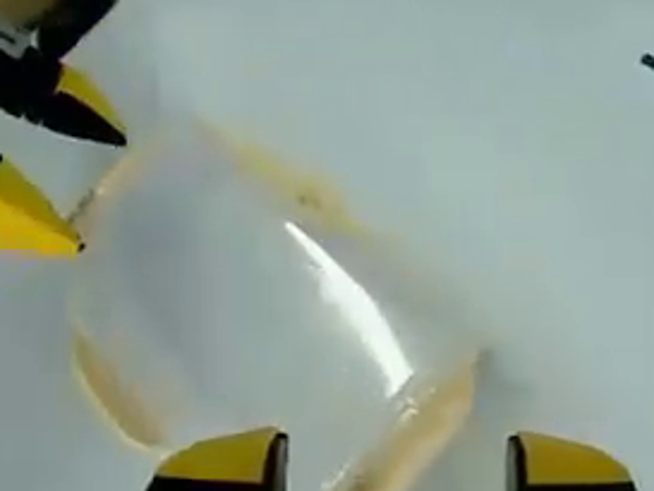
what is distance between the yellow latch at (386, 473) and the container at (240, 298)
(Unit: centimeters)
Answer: 11.6
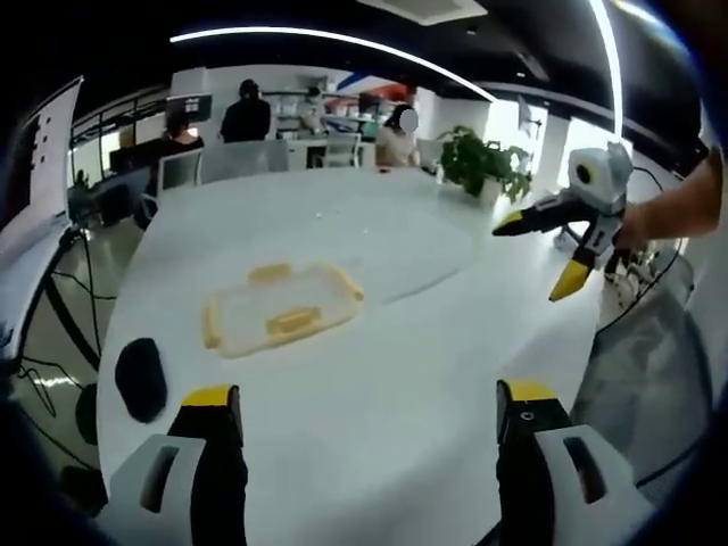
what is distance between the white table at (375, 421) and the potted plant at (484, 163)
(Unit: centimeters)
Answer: 80.5
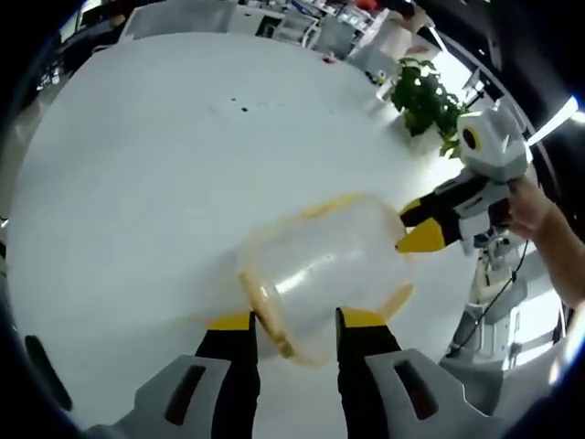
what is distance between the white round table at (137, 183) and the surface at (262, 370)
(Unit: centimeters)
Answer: 23.4
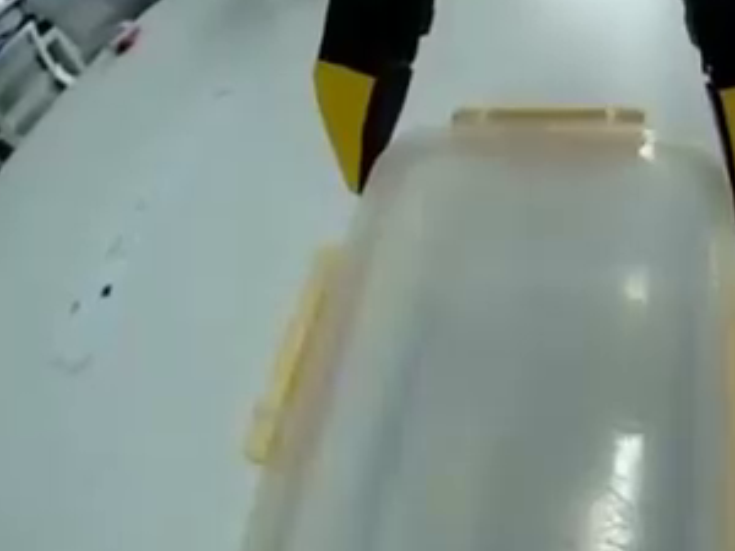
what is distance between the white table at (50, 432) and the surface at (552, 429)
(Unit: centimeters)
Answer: 28.1
